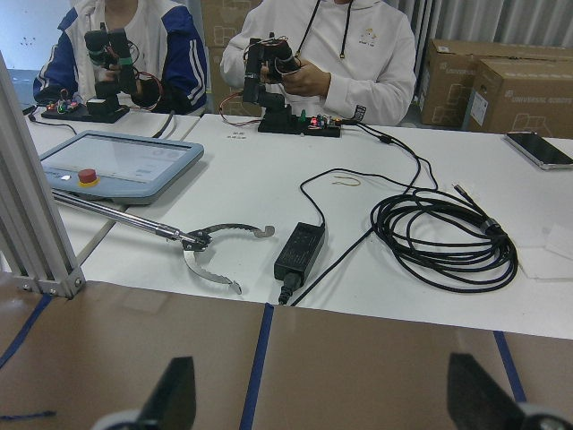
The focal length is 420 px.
Q1. Nearer to camera: the surface at (373, 54), or the surface at (231, 301)? Tell me briefly.
A1. It looks like the surface at (231, 301) is nearer.

Q2. how far between the surface at (261, 151) and the surface at (549, 256)
Tell me briefly.
A2. approx 574 mm

Q3. Compare the depth of the surface at (261, 151) and the surface at (464, 295); which is closer to the camera? Tell me briefly.
A3. The closer one is the surface at (464, 295).

Q4. The surface at (549, 256) and the surface at (264, 36): which of them is farther from the lens? Tell me briefly.
A4. The more distant is the surface at (264, 36).

Q5. Give me the depth of the surface at (384, 148). Tell me briefly.
A5. I'd say 936 mm.

Q6. how far away is the surface at (384, 148) from the surface at (464, 295)
Tell me briefly.
A6. Approximately 446 mm.

Q7. What is the Euclidean distance between the surface at (231, 301) and the surface at (264, 36)? Tell me briefly.
A7. The distance is about 1060 mm.

